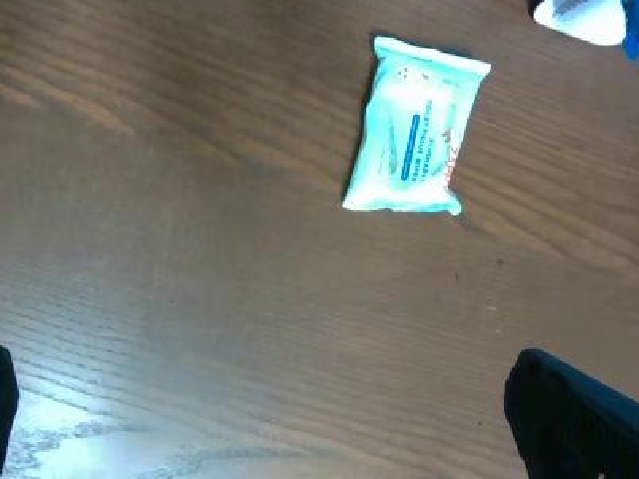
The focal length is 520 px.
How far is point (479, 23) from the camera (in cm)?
41.8
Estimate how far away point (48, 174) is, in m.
0.337
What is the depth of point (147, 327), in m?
0.343
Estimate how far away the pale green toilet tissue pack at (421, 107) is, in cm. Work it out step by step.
Actual span ≈ 12.1 cm
Opposite edges: (402, 211), (433, 50)
Apparent span = √((433 - 402)² + (211 - 50)²) = 164 px
Depth = focal length × actual span / apparent span = 520 × 12.1 / 164 = 38.4 cm
